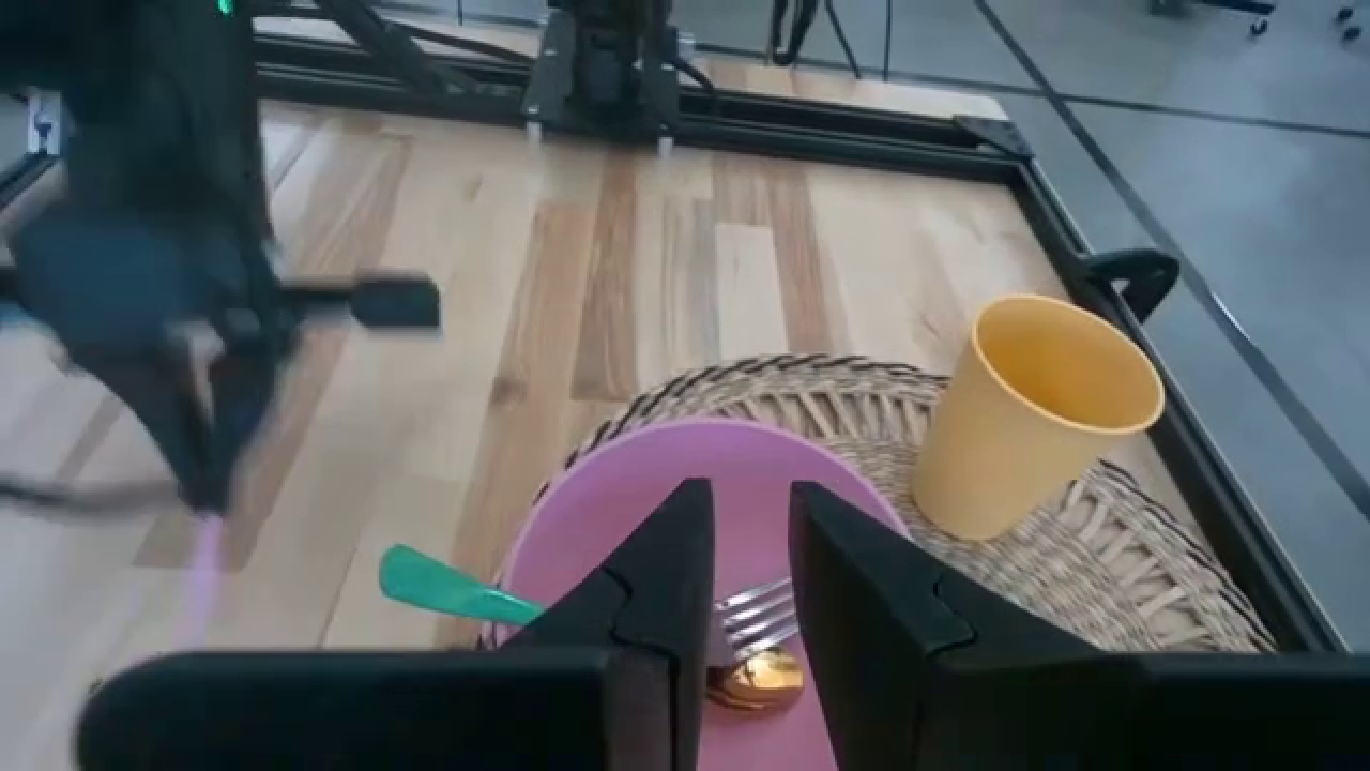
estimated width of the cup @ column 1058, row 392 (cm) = 7.2
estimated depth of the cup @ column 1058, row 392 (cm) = 32.1
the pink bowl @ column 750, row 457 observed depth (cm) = 28.5
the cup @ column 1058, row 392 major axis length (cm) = 11.5
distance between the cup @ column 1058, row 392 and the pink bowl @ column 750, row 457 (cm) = 15.2
